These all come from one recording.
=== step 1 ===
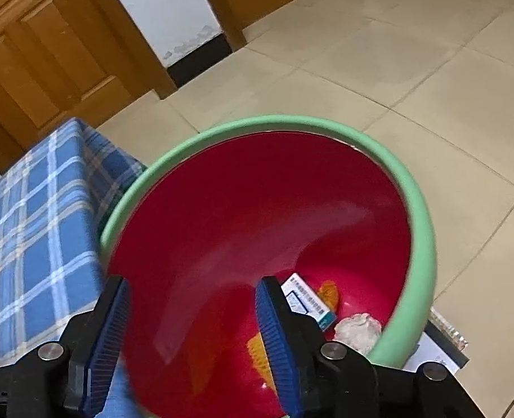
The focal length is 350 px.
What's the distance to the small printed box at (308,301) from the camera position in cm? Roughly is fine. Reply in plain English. Its depth is about 39cm.
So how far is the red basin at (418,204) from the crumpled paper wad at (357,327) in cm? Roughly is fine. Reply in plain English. I'd say 21cm.
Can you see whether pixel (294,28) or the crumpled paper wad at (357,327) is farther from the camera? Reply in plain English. Pixel (294,28) is the more distant one.
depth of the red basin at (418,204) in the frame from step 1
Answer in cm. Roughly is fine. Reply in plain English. 17cm or so.
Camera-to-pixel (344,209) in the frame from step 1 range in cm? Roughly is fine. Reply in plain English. Looks like 31cm.
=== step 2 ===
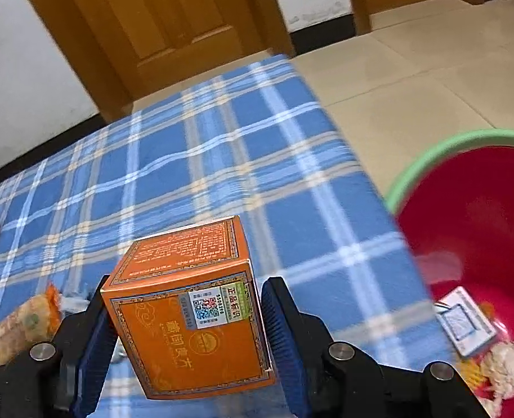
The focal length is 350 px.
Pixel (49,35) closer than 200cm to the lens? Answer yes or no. yes
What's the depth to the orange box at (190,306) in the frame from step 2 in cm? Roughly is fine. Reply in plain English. Approximately 9cm.
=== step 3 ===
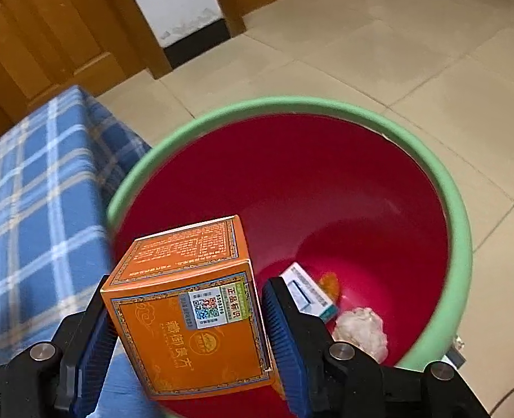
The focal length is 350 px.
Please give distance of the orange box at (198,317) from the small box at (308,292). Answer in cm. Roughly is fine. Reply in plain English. 31cm
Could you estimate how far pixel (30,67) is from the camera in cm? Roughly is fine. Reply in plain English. 136cm, roughly.
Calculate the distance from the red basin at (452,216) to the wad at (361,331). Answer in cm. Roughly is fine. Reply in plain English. 21cm or so.
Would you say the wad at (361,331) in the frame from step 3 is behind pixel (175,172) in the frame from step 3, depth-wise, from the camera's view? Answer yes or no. yes
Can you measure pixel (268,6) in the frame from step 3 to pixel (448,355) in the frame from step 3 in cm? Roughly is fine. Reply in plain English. About 198cm apart.
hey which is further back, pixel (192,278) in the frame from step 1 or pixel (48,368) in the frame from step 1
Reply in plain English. Pixel (192,278) in the frame from step 1 lies farther out.
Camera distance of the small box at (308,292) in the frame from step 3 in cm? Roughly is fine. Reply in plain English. 38cm or so.
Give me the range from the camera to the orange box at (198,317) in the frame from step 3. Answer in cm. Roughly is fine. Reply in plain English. Roughly 9cm from the viewpoint.
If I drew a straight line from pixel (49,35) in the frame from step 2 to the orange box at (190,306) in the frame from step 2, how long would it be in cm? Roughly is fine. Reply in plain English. Roughly 159cm.
